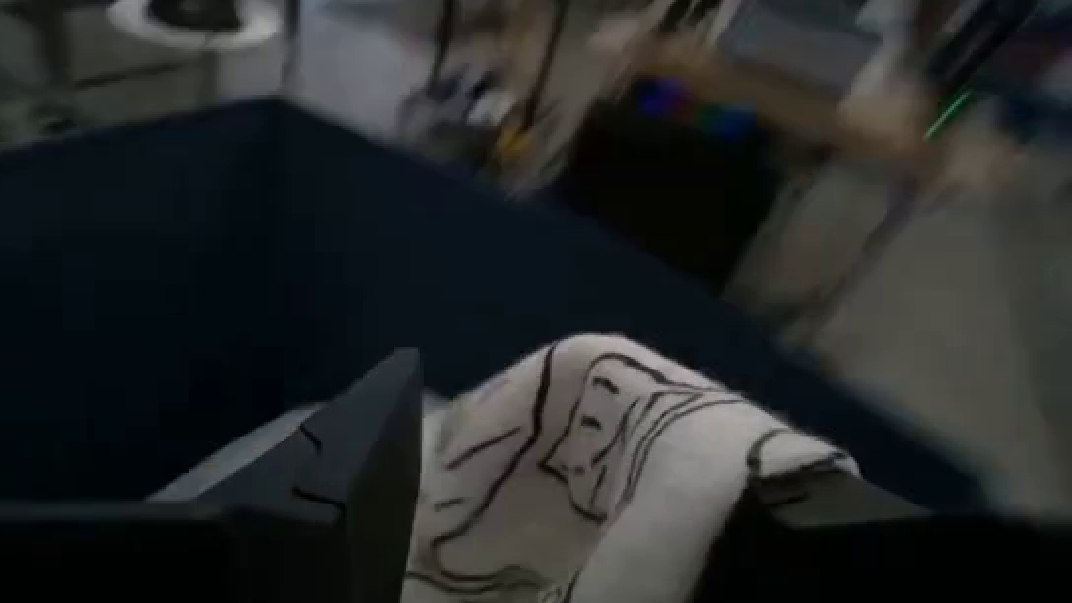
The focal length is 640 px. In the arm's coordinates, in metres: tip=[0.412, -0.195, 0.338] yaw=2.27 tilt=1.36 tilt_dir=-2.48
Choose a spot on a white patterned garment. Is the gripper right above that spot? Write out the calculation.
White patterned garment: pixel (600, 448)
Spot straight below the gripper: (505, 372)
Gap right in the image ≈ 0.013 m
Gap up in the image ≈ -0.015 m
Image right, in the arm's axes = (cos(yaw), sin(yaw)) = (cos(2.27), sin(2.27)) = (-0.644, 0.765)
Image up, in the arm's axes = (-sin(yaw), cos(yaw)) = (-0.765, -0.644)
Move = gap right * image right + gap up * image up = 0.013 * (-0.644, 0.765) + (-0.015) * (-0.765, -0.644) = (0.003, 0.020) m
Target = tip + move = (0.412, -0.195) + (0.003, 0.020) = (0.415, -0.175) m
Length of the move = sqrt(0.003^2 + 0.020^2) = 0.02022 m
Lined up (within 0.02 m)? 0.02022 >= 0.02, so no
